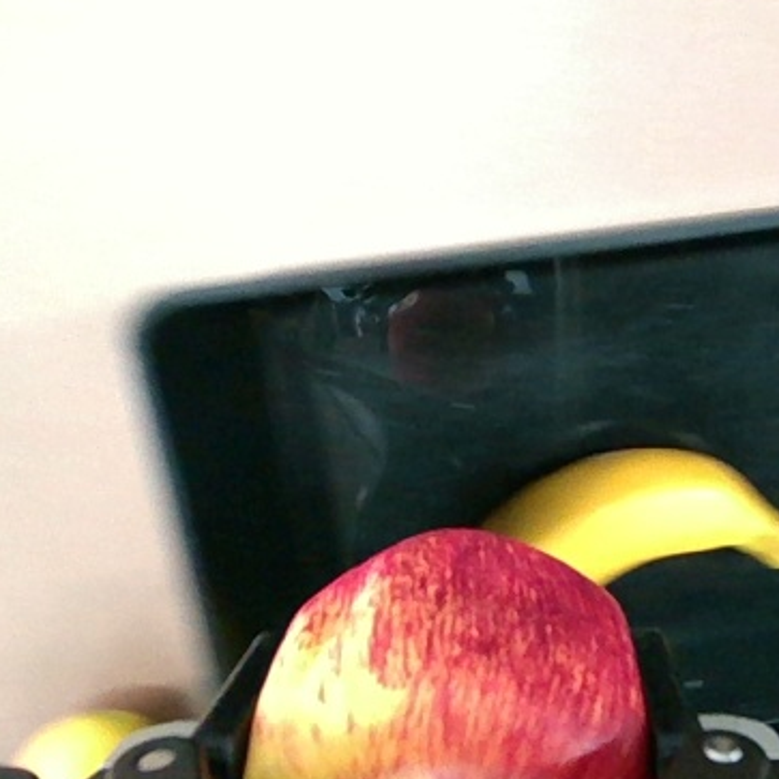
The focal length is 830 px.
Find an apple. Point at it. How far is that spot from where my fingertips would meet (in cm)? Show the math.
Where the fingertips would meet: at (463, 669), depth: about 16.4 cm
Apple: at (447, 700), depth: about 12.3 cm
Forward = object depth - fingertip depth = 12.3 - 16.4 = -4.1 cm
Right of the fingertips: about 0.0 cm
Down from the fingertips: about -1.1 cm
Distance = sqrt(forward^2 + right^2 + down^2) = sqrt((-4.1)^2 + 0.0^2 + (-1.1)^2) = 4.2 cm
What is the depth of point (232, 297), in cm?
21.3
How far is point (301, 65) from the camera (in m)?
0.280
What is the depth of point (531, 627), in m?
0.134
